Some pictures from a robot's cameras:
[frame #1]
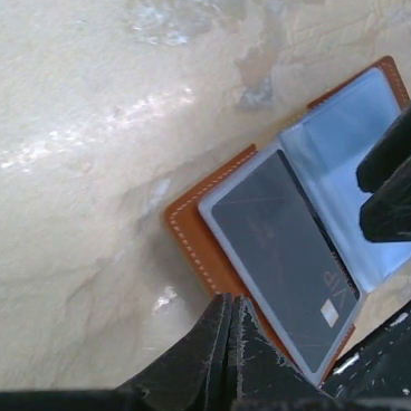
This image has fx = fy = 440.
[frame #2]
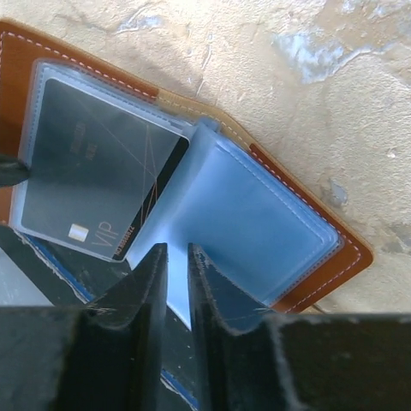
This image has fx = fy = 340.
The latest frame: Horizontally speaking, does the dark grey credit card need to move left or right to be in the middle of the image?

right

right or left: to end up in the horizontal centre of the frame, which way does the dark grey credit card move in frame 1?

left

